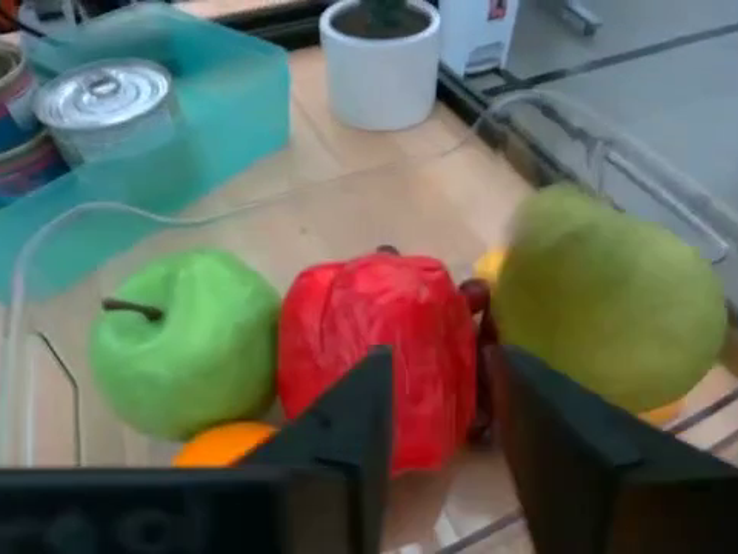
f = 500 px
Comparing how far the yellow-green fruit located at [608, 314] and point [658, 77] are from the camera, the nearer is the yellow-green fruit located at [608, 314].
Of the green apple located at [185, 339] and point [391, 160], the camera is closer to the green apple located at [185, 339].
Given the red fruit located at [431, 339] and point [82, 96], the farther one from the lens is point [82, 96].
The distance from the green apple located at [185, 339] to the red fruit located at [431, 339] is 90 millimeters.
Between point [176, 507] and point [635, 28], the one closer to the camera is point [176, 507].
From the camera, point [643, 86] is more distant than point [395, 485] by 1819 millimeters.
Point [176, 507] and the yellow-green fruit located at [608, 314] sit about 163 millimeters from each other.
Point [391, 160] and point [395, 485] are 252 millimeters apart.
